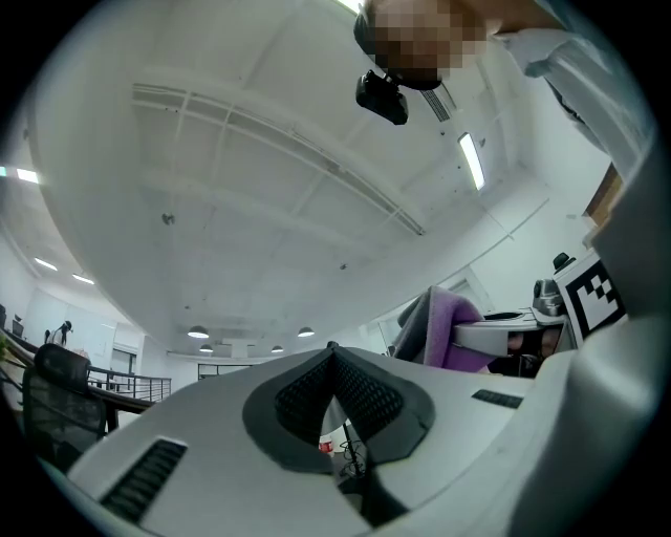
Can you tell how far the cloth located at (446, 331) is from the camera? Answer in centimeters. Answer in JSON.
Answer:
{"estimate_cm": 14.7}
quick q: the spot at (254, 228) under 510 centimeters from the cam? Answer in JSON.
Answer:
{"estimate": true}
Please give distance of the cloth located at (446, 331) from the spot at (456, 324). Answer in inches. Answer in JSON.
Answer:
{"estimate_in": 0.7}
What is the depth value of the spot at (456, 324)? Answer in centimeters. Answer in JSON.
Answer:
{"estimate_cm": 15.1}
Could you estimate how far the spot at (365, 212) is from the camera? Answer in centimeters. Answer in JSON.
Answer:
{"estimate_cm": 299.3}
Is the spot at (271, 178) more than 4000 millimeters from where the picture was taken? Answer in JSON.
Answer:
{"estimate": false}
